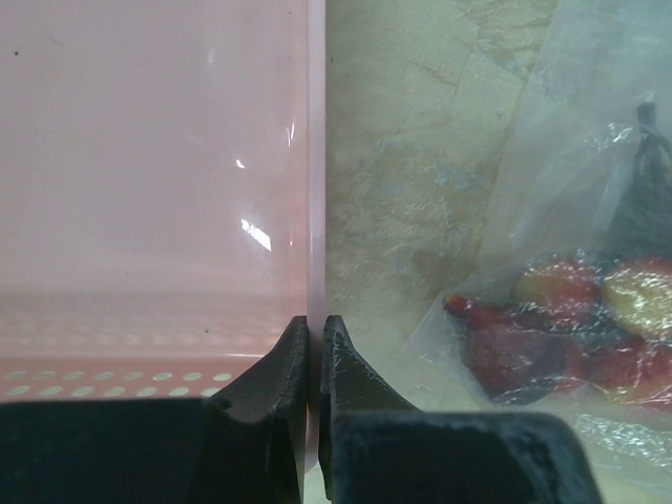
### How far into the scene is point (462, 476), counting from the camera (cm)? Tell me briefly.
I'd estimate 2.9 centimetres.

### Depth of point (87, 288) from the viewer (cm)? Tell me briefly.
About 20.0 centimetres from the camera.

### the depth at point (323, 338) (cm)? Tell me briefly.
Roughly 11.9 centimetres.

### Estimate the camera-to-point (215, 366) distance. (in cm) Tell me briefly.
20.0 centimetres, roughly.

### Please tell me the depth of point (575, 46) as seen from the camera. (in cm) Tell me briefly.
Its depth is about 21.8 centimetres.

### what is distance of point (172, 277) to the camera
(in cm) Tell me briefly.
The camera is 20.2 centimetres from point (172, 277).

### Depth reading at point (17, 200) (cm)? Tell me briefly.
About 19.2 centimetres.

